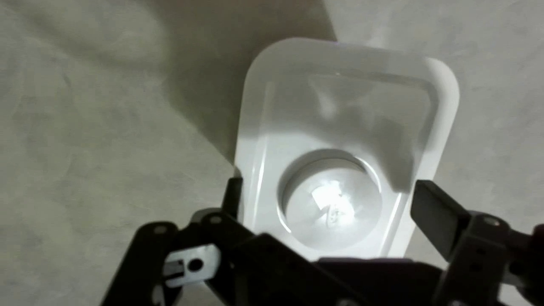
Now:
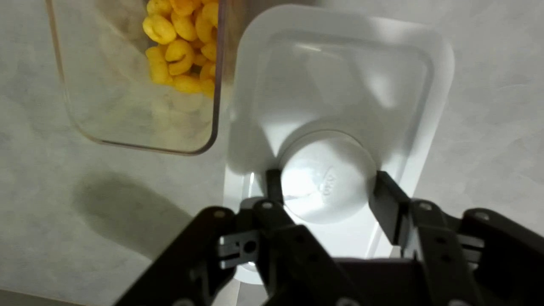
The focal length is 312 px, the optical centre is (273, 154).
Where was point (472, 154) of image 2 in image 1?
hidden
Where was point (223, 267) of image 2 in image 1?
on the gripper
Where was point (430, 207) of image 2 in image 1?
on the gripper
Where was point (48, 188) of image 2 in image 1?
[78, 291]
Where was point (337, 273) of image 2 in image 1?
on the gripper
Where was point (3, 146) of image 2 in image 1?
[32, 249]
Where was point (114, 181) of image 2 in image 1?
hidden
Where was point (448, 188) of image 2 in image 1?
hidden
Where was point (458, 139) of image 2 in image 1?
hidden
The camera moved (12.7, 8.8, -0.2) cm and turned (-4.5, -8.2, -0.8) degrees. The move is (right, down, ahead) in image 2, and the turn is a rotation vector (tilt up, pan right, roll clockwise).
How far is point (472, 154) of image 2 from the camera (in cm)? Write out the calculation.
Match in image 1: hidden, so can't triangulate
Depth by eye ≈ 36.8 cm
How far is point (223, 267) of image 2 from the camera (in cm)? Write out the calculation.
Match in image 1: it moves with the camera, so can't triangulate
Depth by eye ≈ 11.6 cm
